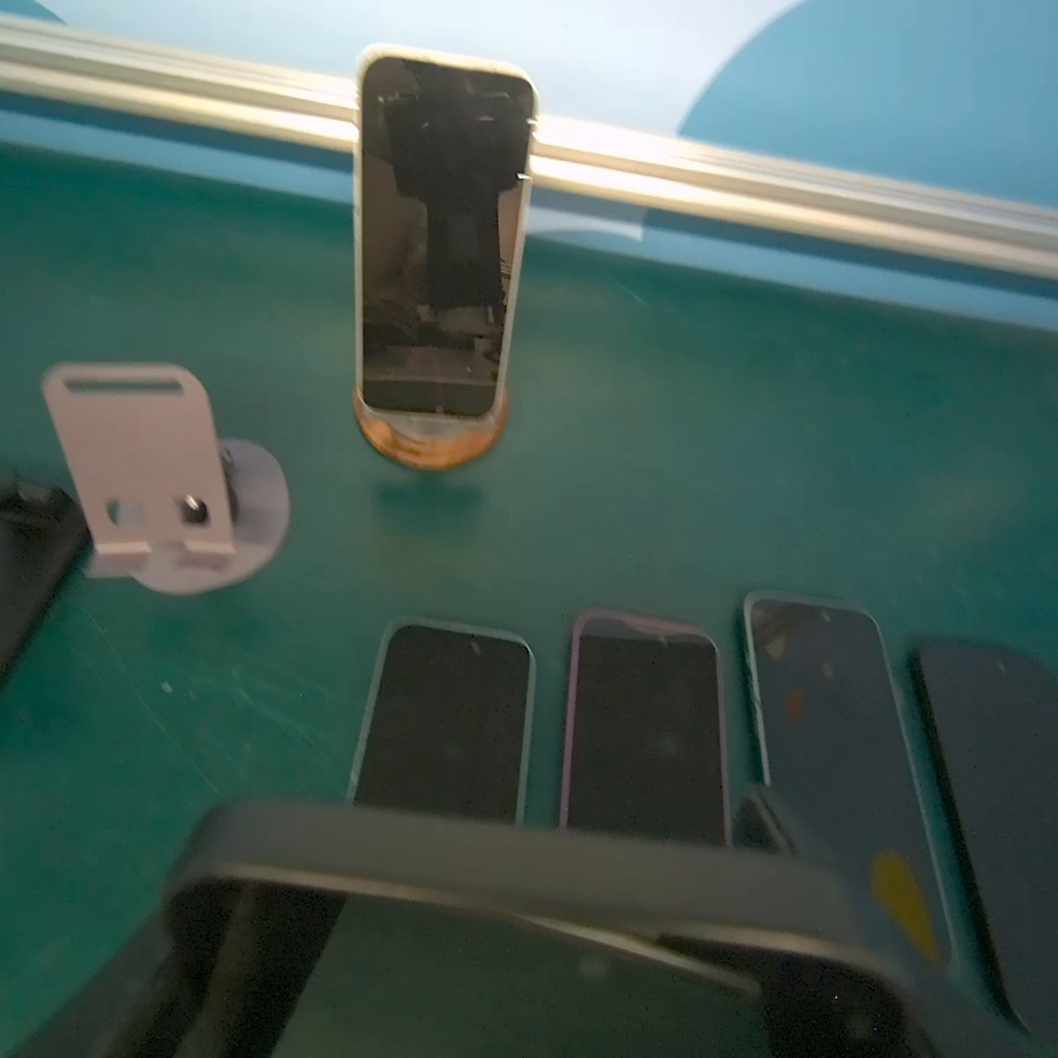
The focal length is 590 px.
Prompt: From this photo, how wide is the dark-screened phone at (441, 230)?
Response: approx. 7.0 cm

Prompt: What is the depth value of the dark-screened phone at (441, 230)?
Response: approx. 25.7 cm

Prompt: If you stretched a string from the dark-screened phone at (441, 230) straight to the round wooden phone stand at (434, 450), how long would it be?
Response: approx. 11.6 cm

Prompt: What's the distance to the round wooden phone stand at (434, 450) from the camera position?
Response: approx. 33.6 cm

